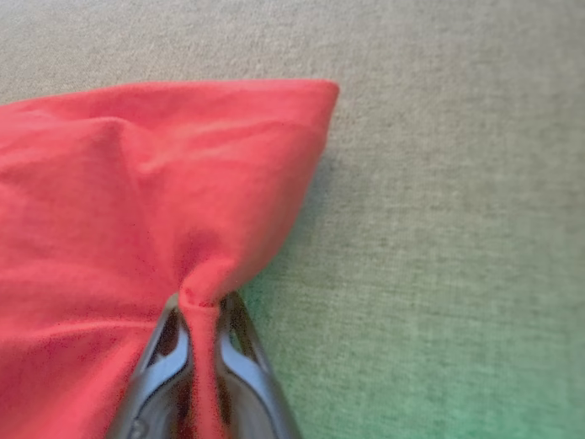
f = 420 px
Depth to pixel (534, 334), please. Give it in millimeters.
88 millimeters

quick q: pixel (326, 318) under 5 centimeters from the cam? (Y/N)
N

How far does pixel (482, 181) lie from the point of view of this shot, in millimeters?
106 millimeters

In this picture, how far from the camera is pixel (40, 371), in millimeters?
84 millimeters

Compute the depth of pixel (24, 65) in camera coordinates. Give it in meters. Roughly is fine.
0.19 meters

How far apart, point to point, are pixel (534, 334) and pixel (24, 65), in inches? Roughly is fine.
9 inches

